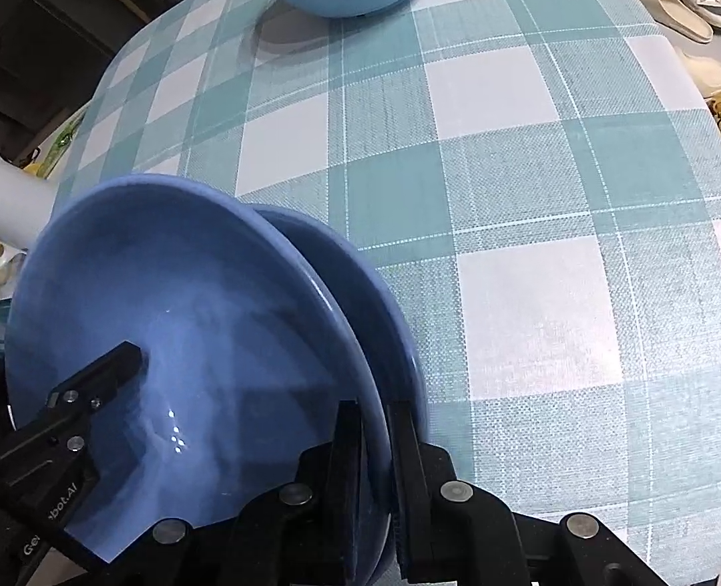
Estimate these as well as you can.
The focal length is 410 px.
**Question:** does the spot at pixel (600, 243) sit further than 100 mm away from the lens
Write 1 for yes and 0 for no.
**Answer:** 1

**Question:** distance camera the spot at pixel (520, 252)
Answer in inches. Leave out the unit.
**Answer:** 7.9

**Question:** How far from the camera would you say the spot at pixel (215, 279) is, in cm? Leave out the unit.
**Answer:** 16.0

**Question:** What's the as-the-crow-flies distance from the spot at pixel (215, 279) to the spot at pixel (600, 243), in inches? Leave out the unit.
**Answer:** 7.3

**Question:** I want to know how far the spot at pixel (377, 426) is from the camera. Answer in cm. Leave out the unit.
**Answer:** 9.7

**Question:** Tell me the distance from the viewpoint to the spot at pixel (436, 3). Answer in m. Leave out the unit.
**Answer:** 0.273

